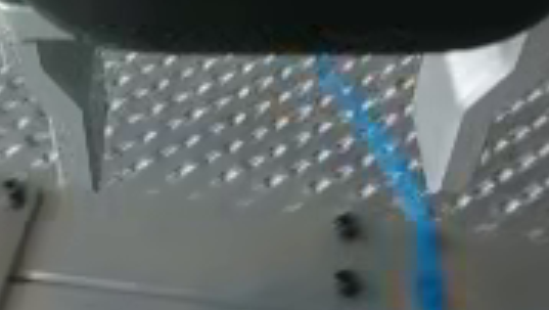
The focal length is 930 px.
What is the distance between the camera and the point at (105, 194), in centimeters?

Roughly 39.6 cm from the viewpoint.

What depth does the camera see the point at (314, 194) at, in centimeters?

Roughly 40.5 cm from the viewpoint.

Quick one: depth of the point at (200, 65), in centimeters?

47.0 cm from the camera.

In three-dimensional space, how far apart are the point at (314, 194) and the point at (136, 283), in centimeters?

I get 9.0 cm.

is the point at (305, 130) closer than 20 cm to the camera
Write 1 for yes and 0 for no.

0

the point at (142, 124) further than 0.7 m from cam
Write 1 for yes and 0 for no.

0

